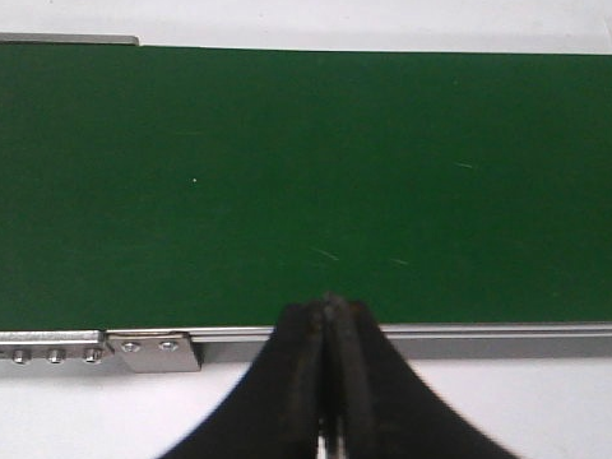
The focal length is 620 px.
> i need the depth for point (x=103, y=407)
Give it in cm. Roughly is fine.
32 centimetres
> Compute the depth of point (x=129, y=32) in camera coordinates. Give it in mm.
409 millimetres
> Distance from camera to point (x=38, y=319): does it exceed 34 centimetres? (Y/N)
N
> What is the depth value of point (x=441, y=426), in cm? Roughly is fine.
8 centimetres
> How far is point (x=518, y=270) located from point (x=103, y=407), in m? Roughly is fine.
0.21 metres
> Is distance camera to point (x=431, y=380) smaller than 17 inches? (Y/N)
Y
